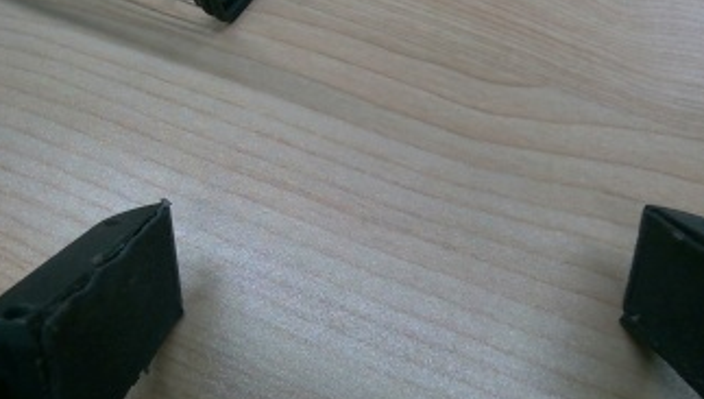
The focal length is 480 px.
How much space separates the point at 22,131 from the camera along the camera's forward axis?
0.387ft

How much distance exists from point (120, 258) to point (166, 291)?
0.014 m

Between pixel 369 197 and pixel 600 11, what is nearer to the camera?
pixel 369 197

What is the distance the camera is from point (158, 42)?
0.428 feet

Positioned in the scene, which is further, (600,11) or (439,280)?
(600,11)

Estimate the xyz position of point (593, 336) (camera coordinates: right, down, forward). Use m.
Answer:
(0.048, 0.027, 0.093)

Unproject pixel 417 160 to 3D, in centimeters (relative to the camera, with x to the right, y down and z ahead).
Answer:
(1.6, -0.9, 11.2)

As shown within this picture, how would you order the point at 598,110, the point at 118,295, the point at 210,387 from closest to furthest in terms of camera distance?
the point at 118,295
the point at 210,387
the point at 598,110

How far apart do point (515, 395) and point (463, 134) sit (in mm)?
59

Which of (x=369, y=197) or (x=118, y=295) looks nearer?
(x=118, y=295)

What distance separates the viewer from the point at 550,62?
125 millimetres

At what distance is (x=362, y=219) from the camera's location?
0.106 m

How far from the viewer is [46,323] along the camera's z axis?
55 millimetres

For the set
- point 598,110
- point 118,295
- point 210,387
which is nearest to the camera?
point 118,295

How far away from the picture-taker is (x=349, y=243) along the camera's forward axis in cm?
10.3

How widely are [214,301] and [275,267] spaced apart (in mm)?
14

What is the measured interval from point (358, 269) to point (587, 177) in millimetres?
58

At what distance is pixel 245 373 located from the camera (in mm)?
92

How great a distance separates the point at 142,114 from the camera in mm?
120

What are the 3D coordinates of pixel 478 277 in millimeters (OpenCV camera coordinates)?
(27, 16, 99)

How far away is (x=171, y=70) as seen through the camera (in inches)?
4.95

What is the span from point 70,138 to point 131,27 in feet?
0.124

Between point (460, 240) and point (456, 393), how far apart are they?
0.102ft
